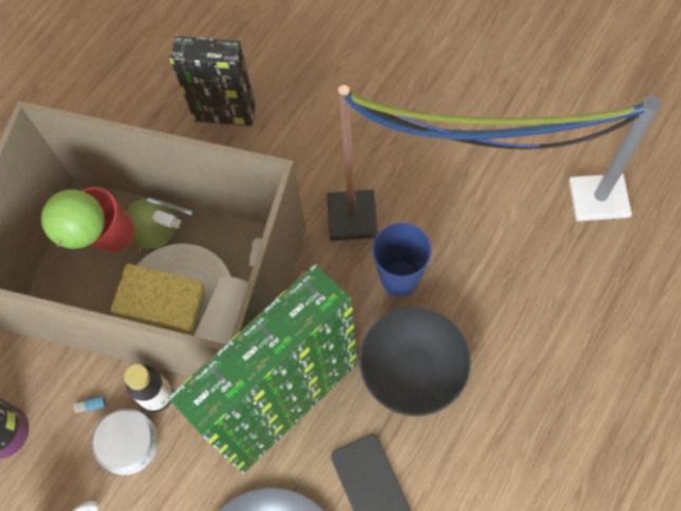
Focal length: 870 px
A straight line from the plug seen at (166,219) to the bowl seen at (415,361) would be 0.41 m long.
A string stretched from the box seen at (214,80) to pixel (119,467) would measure 0.56 m.
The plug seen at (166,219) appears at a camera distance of 1.24 m.
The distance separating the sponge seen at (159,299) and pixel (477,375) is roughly 0.46 m.
